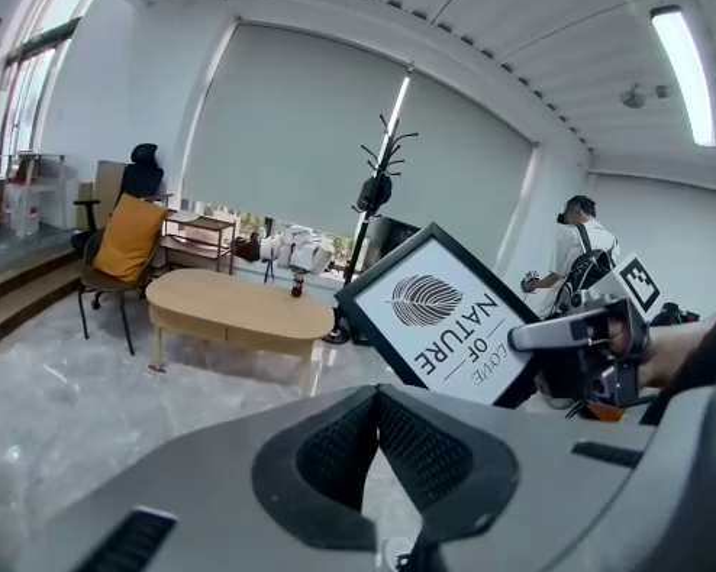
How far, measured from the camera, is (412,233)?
150.8 cm

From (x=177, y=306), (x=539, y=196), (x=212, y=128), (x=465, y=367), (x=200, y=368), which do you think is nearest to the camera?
(x=465, y=367)

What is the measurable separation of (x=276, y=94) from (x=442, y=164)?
167.9 centimetres

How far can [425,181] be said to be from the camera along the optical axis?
6.215 ft

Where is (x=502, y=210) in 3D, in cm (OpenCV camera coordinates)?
(164.4, -85.3, 211.9)

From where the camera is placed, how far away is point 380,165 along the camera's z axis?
1378 millimetres

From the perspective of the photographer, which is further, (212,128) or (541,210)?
(541,210)

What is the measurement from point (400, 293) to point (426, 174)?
2.052 meters

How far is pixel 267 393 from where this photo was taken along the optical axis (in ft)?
3.655

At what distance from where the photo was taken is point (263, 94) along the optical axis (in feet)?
4.794

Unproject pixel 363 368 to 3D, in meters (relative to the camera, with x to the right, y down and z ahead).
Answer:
(0.033, 0.596, 1.531)

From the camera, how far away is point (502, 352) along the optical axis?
192 millimetres

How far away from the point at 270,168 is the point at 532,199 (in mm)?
2766

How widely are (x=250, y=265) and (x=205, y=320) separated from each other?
107.5cm

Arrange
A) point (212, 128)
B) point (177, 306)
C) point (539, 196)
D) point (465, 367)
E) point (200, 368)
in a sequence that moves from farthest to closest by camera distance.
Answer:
point (539, 196) > point (212, 128) > point (200, 368) > point (177, 306) > point (465, 367)

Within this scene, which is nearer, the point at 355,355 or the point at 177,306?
the point at 177,306

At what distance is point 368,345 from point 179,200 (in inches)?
87.33

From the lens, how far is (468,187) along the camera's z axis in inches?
77.48

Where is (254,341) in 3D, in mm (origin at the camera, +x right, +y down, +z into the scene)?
(-460, 247, 921)

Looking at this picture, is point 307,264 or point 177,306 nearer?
point 177,306

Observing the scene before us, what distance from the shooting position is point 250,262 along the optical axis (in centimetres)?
181.3

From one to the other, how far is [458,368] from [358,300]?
0.405 ft

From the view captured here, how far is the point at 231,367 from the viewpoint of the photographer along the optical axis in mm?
1186
